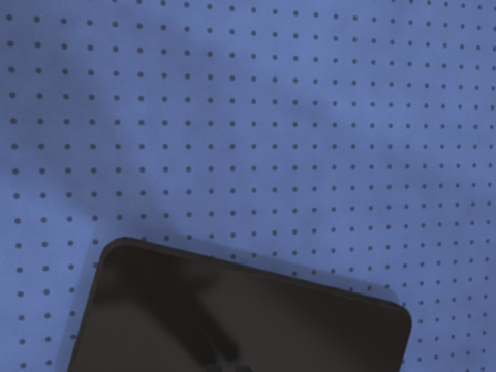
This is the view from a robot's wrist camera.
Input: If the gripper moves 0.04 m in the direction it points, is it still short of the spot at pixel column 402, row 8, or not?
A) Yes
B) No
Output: B) No
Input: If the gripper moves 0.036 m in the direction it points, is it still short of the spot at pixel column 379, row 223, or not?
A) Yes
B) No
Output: B) No
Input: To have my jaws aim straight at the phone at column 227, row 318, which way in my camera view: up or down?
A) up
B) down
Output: A) up
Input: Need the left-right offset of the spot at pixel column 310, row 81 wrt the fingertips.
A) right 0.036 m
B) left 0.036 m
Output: A) right 0.036 m
